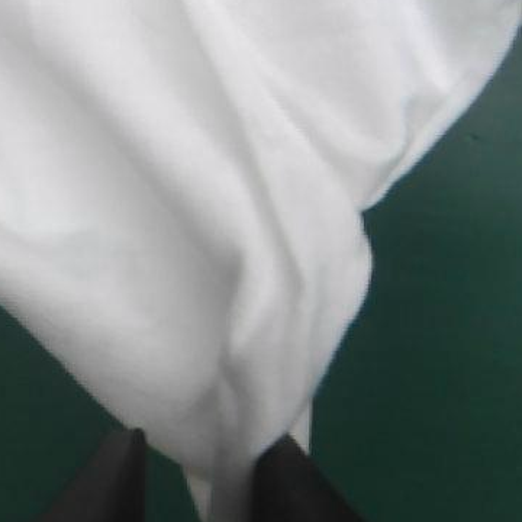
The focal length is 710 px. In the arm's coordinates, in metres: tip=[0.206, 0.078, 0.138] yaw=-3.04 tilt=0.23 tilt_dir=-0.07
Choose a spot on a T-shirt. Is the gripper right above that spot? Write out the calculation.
T-shirt: at (92, 199)
Going straight down, the gripper lands at: (250, 344)
Offset right in the image ~ -0.032 m
Offset up in the image ~ 0.039 m
Image right, in the arm's axes = (cos(yaw), sin(yaw)) = (cos(-3.04), sin(-3.04)) = (-0.995, -0.101)
Image up, in the arm's axes = (-sin(yaw), cos(yaw)) = (0.101, -0.995)
Move = offset right * image right + offset up * image up = -0.032 * (-0.995, -0.101) + 0.039 * (0.101, -0.995) = (0.036, -0.036) m
Goal = tip + move = (0.206, 0.078) + (0.036, -0.036) = (0.242, 0.042) m
Length of the move = sqrt(0.036**2 + (-0.036)**2) = 0.051 m
Lined up (within 0.02 m)? 0.051 >= 0.02, so no
